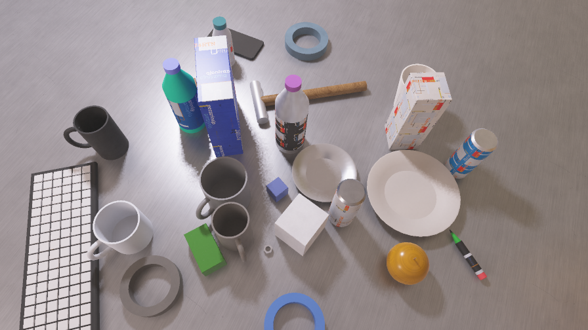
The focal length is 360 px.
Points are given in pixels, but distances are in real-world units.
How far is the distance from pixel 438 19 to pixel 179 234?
905mm

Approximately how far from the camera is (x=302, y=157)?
2.640 ft

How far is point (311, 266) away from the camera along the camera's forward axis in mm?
711

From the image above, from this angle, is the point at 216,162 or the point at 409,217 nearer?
the point at 216,162

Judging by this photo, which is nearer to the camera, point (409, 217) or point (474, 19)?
point (409, 217)

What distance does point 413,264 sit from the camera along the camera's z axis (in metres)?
0.65

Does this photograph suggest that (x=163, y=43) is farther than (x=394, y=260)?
Yes

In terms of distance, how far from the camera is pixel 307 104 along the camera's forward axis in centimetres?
69.7

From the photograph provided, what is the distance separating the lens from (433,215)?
0.76 metres

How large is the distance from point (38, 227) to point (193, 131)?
35.8cm

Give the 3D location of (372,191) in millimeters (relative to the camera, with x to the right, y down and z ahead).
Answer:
(167, 56, 768)

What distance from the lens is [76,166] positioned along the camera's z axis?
773mm

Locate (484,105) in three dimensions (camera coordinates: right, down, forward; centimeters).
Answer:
(47.7, -14.9, 90.6)

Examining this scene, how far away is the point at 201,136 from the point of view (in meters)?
0.83

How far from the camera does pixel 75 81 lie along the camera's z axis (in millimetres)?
890

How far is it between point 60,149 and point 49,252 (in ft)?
0.78

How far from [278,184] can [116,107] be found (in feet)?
1.46
